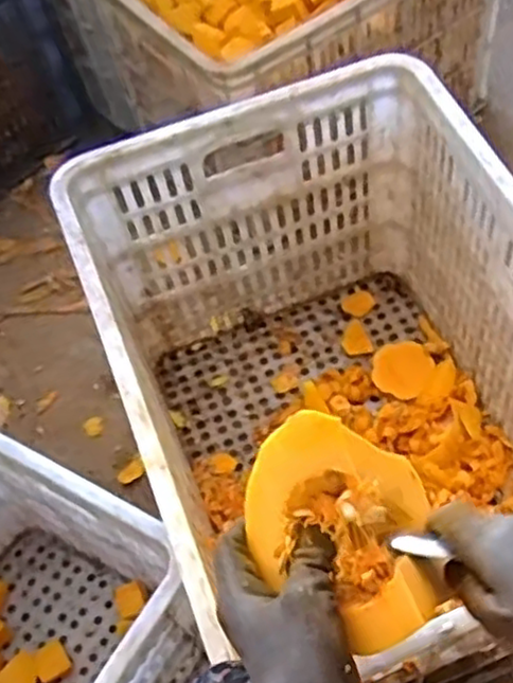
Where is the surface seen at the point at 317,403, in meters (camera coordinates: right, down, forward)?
(0.079, 0.085, 0.924)

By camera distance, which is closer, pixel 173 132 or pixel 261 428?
pixel 173 132

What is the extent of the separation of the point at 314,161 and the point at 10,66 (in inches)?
20.52

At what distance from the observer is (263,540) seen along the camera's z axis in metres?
0.401

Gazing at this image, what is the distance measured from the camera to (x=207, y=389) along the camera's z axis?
38.37 inches

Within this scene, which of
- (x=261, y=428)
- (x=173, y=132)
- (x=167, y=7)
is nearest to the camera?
(x=173, y=132)

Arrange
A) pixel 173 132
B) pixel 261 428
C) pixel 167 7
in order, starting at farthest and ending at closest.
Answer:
pixel 167 7 → pixel 261 428 → pixel 173 132

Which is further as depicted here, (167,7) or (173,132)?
(167,7)

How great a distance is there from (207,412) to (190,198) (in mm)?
257

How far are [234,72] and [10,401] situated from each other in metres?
0.494

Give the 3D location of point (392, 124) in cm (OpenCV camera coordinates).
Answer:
(15.9, -23.2, 88.9)

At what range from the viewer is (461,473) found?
0.822m

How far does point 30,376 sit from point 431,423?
56.2 centimetres

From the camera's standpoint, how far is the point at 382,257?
1.051m

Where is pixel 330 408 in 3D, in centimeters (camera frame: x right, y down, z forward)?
(9.5, 9.0, 91.9)

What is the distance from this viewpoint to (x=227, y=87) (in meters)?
0.941

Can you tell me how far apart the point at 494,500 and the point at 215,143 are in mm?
498

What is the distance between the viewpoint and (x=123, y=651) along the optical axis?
538 millimetres

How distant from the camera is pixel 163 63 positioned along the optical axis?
3.485 feet

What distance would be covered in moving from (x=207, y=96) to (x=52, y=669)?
70.3 centimetres

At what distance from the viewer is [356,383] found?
3.063ft

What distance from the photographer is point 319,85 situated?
0.837 metres
